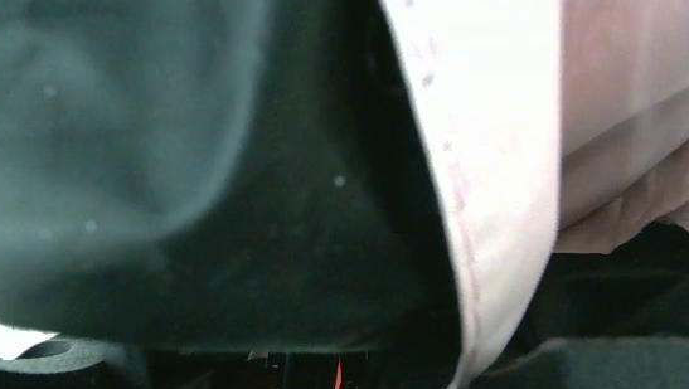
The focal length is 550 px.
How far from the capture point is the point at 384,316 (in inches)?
2.51

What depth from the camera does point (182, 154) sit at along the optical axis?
5.2cm

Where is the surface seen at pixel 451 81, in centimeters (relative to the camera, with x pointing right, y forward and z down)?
(1.0, 5.4, -1.1)

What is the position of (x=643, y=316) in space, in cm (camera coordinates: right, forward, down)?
(4.9, 9.2, 2.0)

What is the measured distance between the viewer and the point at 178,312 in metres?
0.058

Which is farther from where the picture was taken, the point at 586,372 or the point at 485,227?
the point at 485,227

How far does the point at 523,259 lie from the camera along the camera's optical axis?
62 millimetres

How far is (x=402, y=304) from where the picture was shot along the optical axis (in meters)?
0.063

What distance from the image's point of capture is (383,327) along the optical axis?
0.065 m

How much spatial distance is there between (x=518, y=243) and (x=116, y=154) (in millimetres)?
43

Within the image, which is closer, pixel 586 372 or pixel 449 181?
pixel 586 372

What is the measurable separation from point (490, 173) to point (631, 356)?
2.5 cm

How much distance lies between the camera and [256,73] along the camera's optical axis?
50 mm

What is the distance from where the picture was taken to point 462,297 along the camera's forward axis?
2.36 inches

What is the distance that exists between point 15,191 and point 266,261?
26mm

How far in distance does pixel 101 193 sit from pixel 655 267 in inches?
3.39

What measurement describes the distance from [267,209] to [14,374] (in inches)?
1.00

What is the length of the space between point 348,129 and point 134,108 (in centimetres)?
2.1

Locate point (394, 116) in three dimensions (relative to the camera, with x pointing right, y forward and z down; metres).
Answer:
(0.005, 0.056, -0.008)

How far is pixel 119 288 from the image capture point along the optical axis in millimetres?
55
